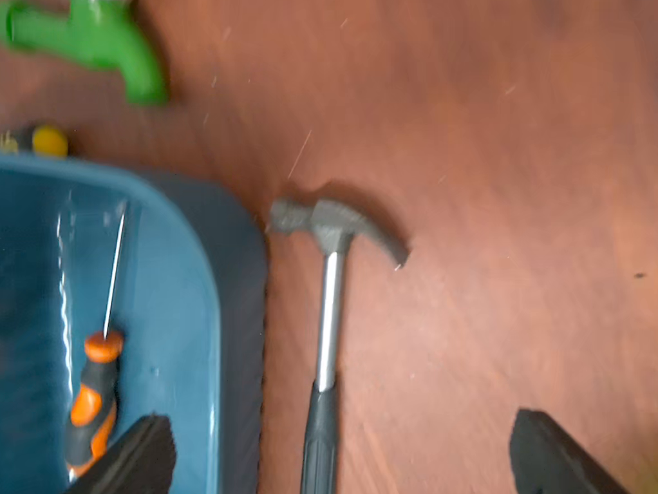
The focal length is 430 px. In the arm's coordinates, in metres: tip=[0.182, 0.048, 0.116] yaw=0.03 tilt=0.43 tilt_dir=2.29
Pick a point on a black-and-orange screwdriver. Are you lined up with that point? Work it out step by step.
Black-and-orange screwdriver: at (93, 414)
Going straight down, the gripper lands at: (419, 283)
Offset right in the picture ~ -0.180 m
Offset up in the picture ~ -0.086 m
Picture right, in the arm's axes = (cos(yaw), sin(yaw)) = (cos(0.03), sin(0.03)) = (1.000, 0.030)
Picture up, in the arm's axes = (-sin(yaw), cos(yaw)) = (-0.030, 1.000)
Move = offset right * picture right + offset up * picture up = -0.180 * (1.000, 0.030) + (-0.086) * (-0.030, 1.000) = (-0.177, -0.091) m
Target = tip + move = (0.182, 0.048) + (-0.177, -0.091) = (0.005, -0.043) m
Length of the move = sqrt((-0.177)**2 + (-0.091)**2) = 0.199 m
Lined up (within 0.02 m)? 0.199 >= 0.02, so no
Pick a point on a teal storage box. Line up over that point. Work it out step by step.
Teal storage box: at (20, 218)
Going straight down, the gripper lands at: (419, 283)
Offset right in the picture ~ -0.220 m
Offset up in the picture ~ 0.018 m
Picture right, in the arm's axes = (cos(yaw), sin(yaw)) = (cos(0.03), sin(0.03)) = (1.000, 0.030)
Picture up, in the arm's axes = (-sin(yaw), cos(yaw)) = (-0.030, 1.000)
Move = offset right * picture right + offset up * picture up = -0.220 * (1.000, 0.030) + 0.018 * (-0.030, 1.000) = (-0.221, 0.011) m
Target = tip + move = (0.182, 0.048) + (-0.221, 0.011) = (-0.039, 0.059) m
Length of the move = sqrt((-0.221)**2 + 0.011**2) = 0.221 m
Lined up before the move (within 0.02 m)? 0.221 >= 0.02, so no
